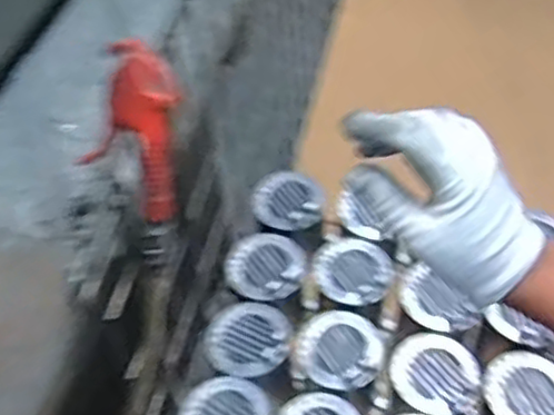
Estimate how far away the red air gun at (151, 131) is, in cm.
53.7
